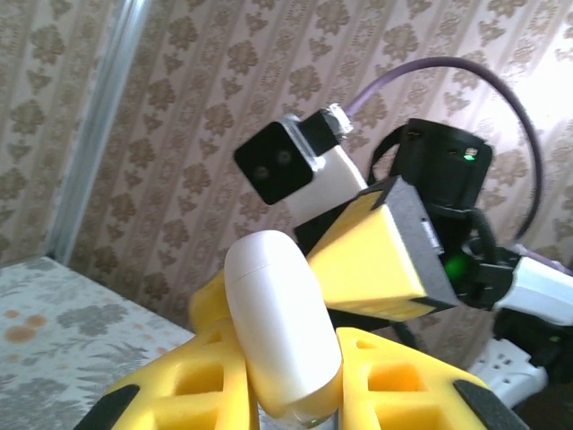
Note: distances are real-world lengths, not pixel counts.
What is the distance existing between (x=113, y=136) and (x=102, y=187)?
0.397 feet

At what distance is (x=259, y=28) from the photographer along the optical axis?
0.705 metres

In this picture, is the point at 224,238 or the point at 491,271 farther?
the point at 224,238

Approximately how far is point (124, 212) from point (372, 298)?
2.629 ft

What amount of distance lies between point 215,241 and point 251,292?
71.7cm

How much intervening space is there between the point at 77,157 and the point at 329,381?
2.865 feet

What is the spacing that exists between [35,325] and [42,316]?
0.091ft

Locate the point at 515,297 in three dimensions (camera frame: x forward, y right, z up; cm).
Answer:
(32.6, 21.3, -7.8)

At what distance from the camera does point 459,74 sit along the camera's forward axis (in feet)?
2.141

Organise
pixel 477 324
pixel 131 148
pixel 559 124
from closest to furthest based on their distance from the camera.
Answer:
pixel 559 124
pixel 477 324
pixel 131 148

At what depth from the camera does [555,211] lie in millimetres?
651

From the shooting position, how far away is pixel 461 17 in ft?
2.101

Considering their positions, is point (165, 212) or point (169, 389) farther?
point (165, 212)

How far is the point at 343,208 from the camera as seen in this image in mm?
199

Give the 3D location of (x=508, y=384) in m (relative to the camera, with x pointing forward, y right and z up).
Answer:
(0.421, 0.268, -0.206)

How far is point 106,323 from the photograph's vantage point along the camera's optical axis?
0.649 metres

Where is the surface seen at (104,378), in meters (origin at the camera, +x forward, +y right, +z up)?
(0.532, -0.286, -0.251)

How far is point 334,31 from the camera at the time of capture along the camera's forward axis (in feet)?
2.233

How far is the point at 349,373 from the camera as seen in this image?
67 millimetres

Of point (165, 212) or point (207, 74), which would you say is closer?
point (207, 74)

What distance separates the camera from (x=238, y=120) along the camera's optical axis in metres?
0.732

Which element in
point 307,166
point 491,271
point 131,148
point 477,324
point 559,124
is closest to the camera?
point 307,166

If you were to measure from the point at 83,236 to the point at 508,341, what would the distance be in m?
0.875
